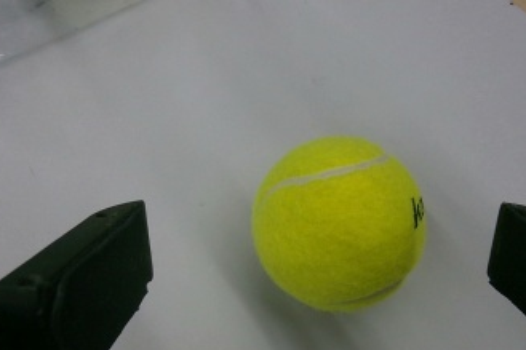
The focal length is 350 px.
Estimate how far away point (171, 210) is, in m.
0.17
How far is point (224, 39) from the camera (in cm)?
21.2
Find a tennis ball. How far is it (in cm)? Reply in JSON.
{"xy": [339, 224], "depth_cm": 10.5}
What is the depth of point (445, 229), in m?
0.17
